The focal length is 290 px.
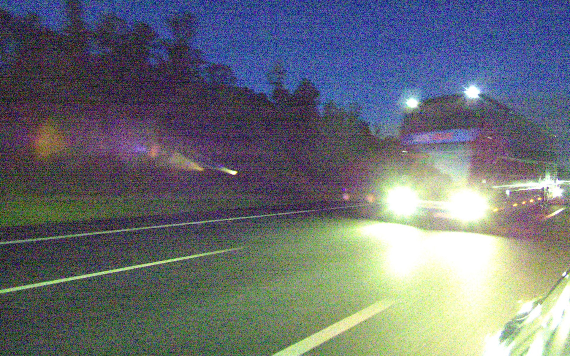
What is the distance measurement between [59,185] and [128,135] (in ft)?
23.9

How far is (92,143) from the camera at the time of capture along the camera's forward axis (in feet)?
56.8

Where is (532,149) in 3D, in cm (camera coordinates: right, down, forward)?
(1001, -95, 1175)

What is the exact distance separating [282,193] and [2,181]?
43.5 ft

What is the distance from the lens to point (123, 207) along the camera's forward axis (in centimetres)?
1239

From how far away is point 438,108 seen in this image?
988 centimetres

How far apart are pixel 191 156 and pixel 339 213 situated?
12.2m

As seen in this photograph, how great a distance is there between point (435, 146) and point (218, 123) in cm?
1926

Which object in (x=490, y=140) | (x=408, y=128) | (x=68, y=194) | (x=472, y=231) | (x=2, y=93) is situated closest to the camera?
(x=472, y=231)

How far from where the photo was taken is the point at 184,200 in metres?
14.2

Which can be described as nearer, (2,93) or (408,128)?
(408,128)

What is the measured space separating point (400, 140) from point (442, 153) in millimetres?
1377

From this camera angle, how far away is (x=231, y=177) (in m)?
19.5

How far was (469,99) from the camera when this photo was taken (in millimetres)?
8933

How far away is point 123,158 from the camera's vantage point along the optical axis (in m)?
16.7

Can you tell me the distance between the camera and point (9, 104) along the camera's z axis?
1770cm

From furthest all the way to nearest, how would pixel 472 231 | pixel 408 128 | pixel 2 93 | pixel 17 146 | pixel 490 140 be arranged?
pixel 2 93 → pixel 17 146 → pixel 408 128 → pixel 490 140 → pixel 472 231

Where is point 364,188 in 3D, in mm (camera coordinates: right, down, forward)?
(6575, 1081, 23233)

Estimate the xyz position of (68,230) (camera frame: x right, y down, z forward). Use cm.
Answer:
(-596, 151, 824)

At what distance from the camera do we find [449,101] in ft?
30.2

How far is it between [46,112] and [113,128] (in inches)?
157

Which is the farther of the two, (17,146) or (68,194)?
(17,146)
